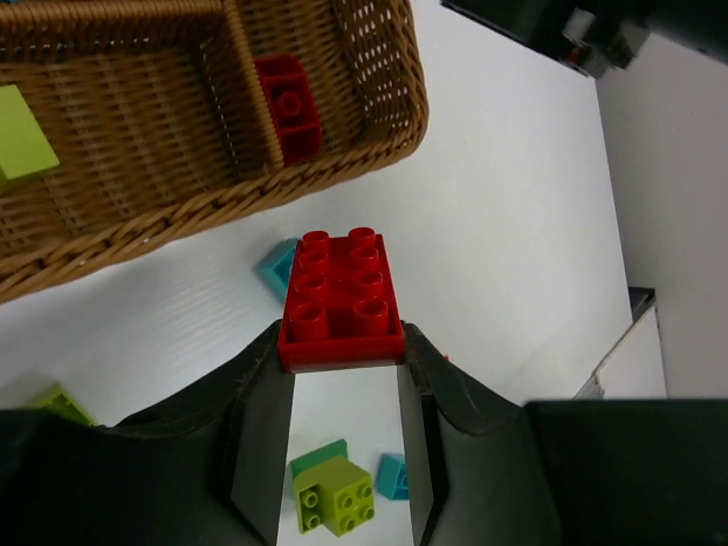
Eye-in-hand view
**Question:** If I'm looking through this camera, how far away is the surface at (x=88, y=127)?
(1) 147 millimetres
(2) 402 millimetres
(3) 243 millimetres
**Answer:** (3) 243 millimetres

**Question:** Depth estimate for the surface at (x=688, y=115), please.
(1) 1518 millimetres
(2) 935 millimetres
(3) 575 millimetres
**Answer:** (3) 575 millimetres

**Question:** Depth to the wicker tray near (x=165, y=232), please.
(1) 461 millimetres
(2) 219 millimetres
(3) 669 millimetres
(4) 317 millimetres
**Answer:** (2) 219 millimetres

